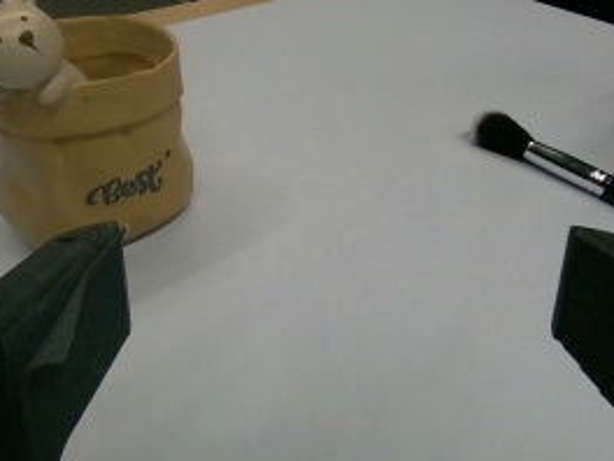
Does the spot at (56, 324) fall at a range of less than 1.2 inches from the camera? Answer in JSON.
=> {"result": false}
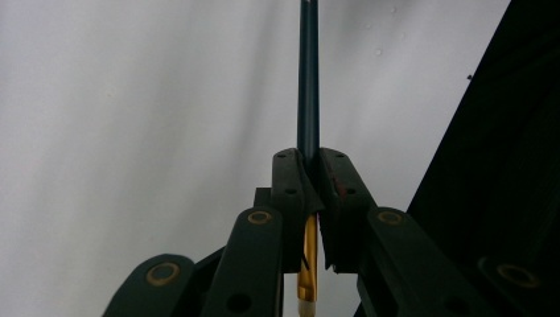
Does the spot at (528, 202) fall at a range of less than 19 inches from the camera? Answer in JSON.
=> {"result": true}
